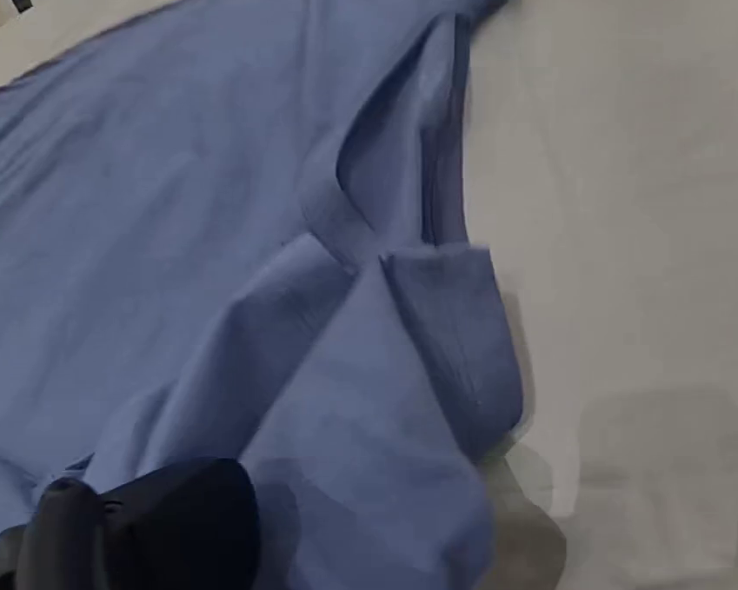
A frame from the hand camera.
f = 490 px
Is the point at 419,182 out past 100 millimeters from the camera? Yes.
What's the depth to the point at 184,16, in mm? 392 millimeters.
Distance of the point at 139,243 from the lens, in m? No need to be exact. 0.24 meters.
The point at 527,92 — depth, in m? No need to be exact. 0.22 meters.
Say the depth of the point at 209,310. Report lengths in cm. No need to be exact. 21 centimeters.
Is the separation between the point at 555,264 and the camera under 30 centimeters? Yes.
